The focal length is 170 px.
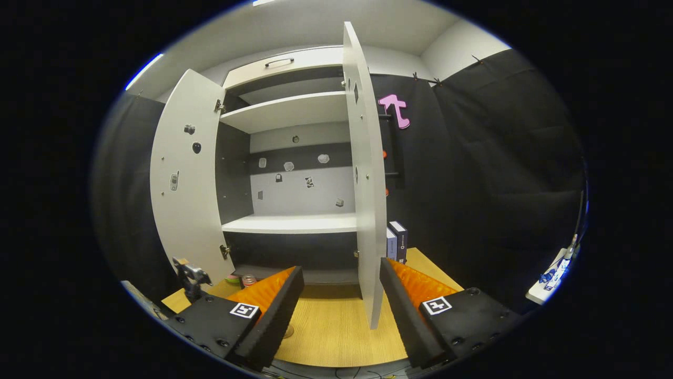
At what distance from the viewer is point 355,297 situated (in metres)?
0.549

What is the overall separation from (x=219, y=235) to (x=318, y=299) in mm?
466

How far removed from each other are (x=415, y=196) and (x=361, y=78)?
0.819 m

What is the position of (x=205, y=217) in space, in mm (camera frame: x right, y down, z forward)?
(-414, 86, 408)

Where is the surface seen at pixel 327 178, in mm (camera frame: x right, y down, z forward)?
(-42, -73, 722)

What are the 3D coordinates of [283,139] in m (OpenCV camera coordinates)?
(-0.247, -0.283, 0.708)

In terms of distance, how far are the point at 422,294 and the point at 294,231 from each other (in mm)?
451

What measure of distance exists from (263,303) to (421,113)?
1.141 meters

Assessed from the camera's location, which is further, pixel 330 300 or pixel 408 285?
pixel 330 300

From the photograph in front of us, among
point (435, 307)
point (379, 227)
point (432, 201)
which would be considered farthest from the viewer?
point (432, 201)

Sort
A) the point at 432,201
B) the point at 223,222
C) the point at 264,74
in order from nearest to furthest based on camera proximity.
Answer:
the point at 264,74
the point at 223,222
the point at 432,201

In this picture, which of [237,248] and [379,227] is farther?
[237,248]

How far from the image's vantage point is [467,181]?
2.419ft

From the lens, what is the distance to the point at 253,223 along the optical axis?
56.0 centimetres

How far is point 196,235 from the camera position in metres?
0.355

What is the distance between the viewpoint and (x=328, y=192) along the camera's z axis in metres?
0.727

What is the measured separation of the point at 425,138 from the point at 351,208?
25.41 inches

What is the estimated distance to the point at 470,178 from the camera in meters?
0.719

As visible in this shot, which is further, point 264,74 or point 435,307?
point 264,74

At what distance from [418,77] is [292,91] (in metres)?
0.954

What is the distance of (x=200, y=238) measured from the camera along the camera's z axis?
0.370m

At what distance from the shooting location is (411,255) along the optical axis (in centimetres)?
85.8

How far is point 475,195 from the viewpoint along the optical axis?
69.0cm
